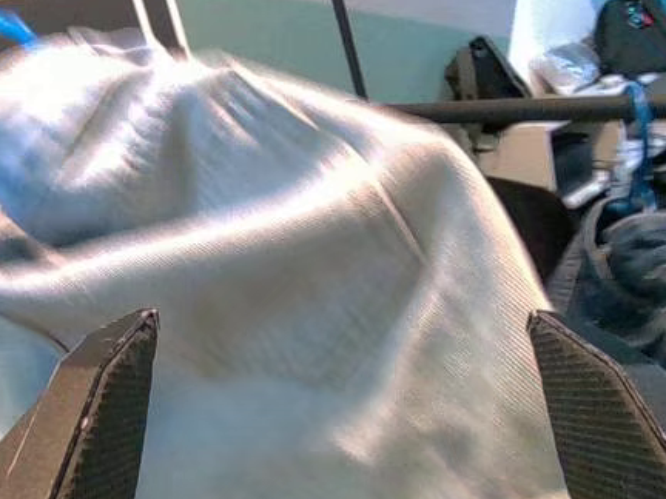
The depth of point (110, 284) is 16.1 centimeters.
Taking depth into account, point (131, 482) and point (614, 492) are 6.9 centimeters apart.
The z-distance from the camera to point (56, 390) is 8.1 centimeters.
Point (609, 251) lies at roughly 35.6 centimeters from the camera.
